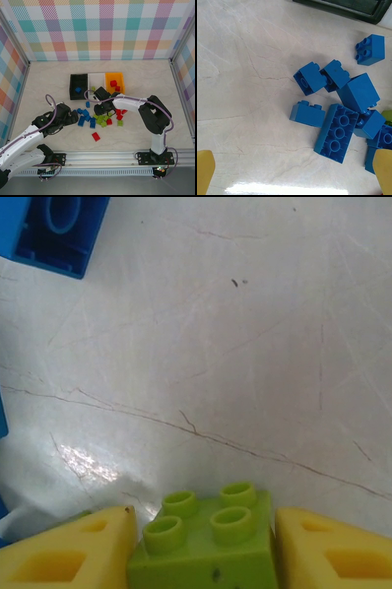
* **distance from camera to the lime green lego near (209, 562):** 7.7 cm
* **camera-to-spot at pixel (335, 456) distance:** 10.2 cm
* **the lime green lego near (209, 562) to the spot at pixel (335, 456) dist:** 4.6 cm
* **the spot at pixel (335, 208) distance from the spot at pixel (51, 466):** 10.8 cm
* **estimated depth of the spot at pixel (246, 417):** 10.6 cm
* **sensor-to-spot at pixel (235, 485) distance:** 10.4 cm
